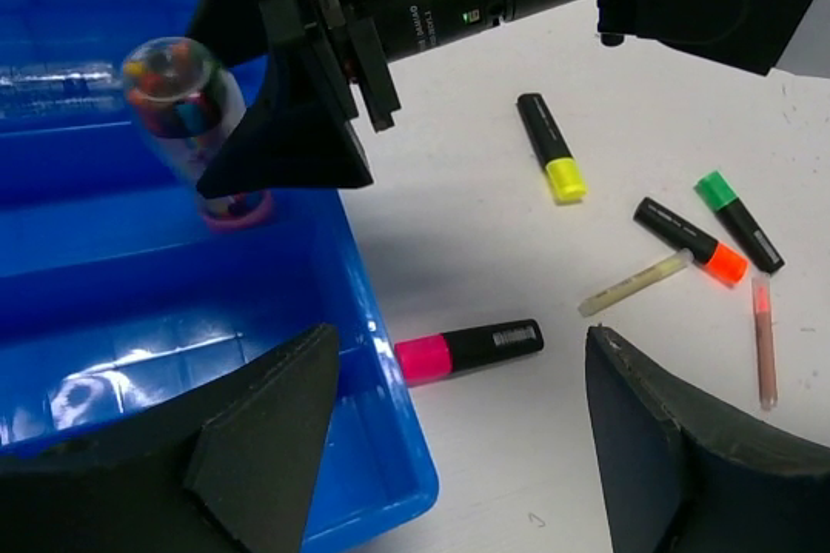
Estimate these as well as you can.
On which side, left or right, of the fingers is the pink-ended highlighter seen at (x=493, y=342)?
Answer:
Right, I think.
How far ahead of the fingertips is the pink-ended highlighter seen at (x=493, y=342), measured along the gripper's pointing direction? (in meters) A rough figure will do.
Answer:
The pink-ended highlighter seen at (x=493, y=342): 0.14 m.
